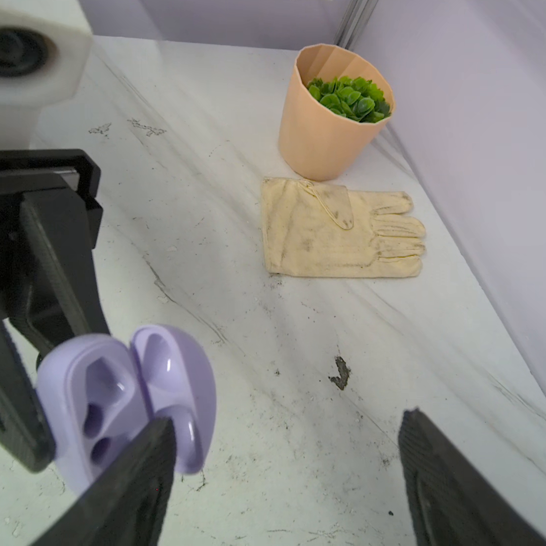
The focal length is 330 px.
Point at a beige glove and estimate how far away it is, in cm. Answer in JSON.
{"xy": [334, 232], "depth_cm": 44.8}
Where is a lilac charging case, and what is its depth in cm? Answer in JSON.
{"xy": [107, 386], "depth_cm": 10.0}
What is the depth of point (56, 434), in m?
0.094
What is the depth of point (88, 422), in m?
0.095
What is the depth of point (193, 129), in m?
0.462
